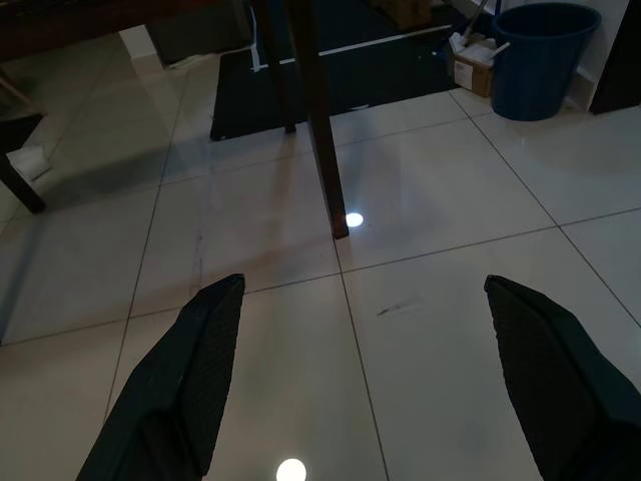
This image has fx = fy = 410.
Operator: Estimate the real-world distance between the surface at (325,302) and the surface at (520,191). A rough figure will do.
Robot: 60 centimeters
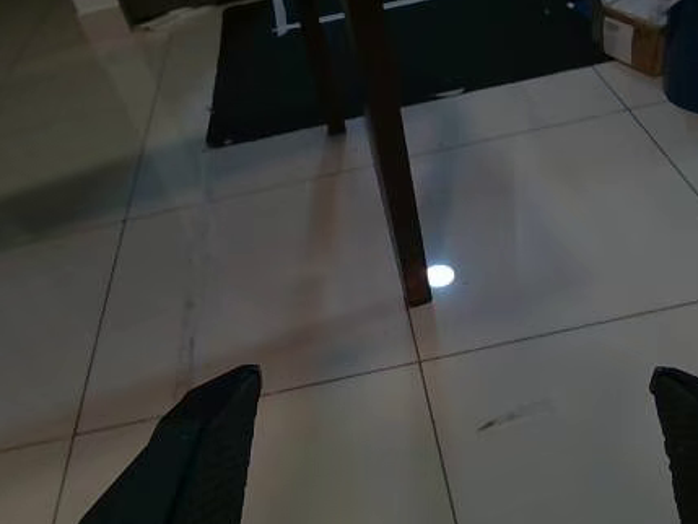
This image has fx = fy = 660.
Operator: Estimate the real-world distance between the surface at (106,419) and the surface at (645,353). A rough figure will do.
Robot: 83 centimeters
